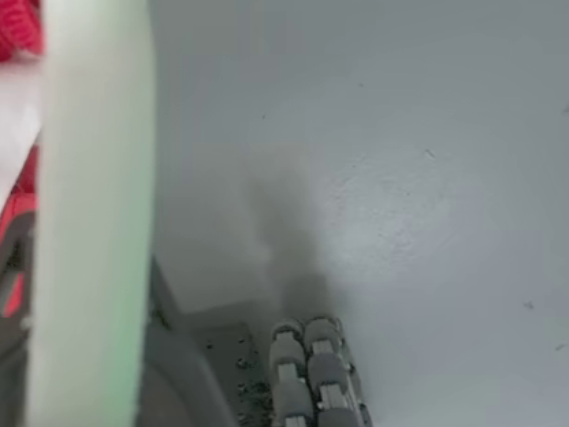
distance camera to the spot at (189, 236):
19 in
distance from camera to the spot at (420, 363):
20 in
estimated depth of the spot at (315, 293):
19 in
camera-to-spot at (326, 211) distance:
18 in
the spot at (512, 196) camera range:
18 in
